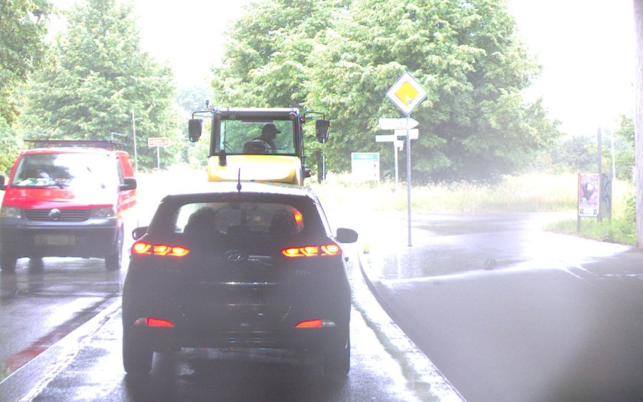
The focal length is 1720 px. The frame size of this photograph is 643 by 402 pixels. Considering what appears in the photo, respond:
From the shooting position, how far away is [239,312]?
1214cm

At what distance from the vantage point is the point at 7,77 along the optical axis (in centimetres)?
2879

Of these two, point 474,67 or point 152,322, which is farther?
point 474,67

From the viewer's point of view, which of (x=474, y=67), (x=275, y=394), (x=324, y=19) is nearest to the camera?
(x=275, y=394)

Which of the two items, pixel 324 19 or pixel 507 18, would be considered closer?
pixel 507 18

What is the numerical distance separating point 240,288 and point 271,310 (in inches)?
10.6

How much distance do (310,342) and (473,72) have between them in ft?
159

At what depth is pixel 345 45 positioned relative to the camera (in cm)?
6287

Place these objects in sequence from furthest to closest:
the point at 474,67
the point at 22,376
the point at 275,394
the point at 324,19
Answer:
the point at 324,19
the point at 474,67
the point at 22,376
the point at 275,394

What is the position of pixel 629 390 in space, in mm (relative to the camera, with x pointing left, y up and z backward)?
(-2016, -1234, -11345)

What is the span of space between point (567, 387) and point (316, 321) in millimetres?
1850

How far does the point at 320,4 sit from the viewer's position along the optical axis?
70.7 metres

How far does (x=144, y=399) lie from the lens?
12104 mm

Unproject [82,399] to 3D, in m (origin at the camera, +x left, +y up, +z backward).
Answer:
(1.66, -1.37, -11.94)

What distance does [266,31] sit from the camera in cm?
7226

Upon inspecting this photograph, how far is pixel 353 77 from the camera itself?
6120cm

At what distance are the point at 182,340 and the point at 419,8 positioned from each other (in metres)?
49.6

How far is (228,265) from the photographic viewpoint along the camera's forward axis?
1226cm

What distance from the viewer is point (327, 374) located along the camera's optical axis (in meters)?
12.9

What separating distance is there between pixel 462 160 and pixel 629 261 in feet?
116

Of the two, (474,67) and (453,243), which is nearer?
(453,243)

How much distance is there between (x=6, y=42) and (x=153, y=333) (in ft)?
61.8

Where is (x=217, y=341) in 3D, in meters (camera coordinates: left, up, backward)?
(0.74, -0.99, -12.18)
